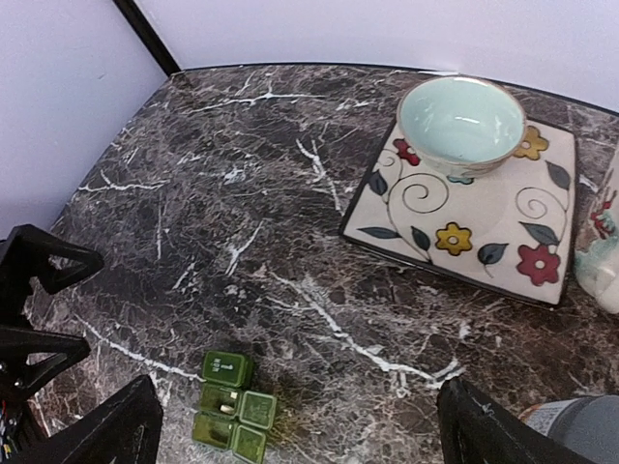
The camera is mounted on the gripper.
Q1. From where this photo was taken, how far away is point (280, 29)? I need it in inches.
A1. 19.5 in

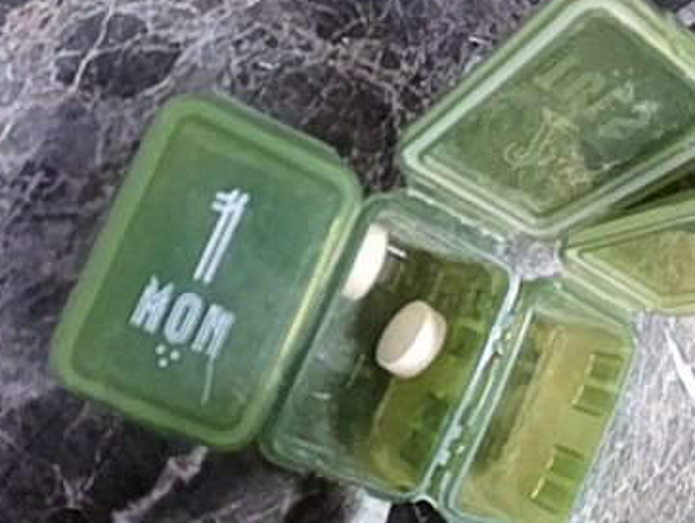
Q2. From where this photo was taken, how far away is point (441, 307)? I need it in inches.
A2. 3.6 in

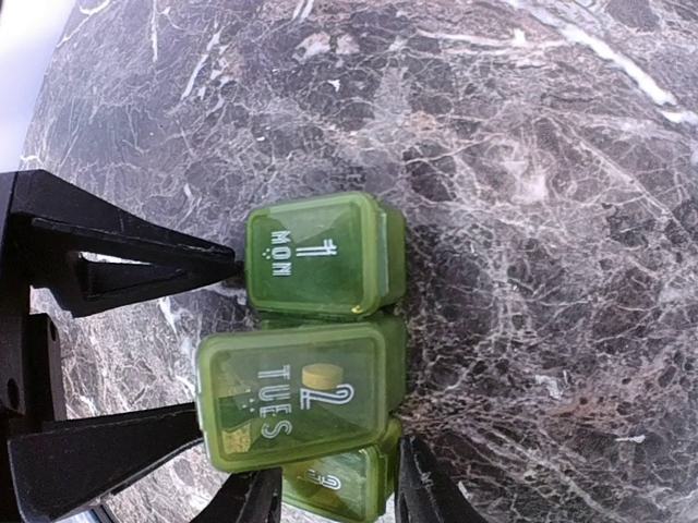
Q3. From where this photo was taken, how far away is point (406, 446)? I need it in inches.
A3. 3.4 in

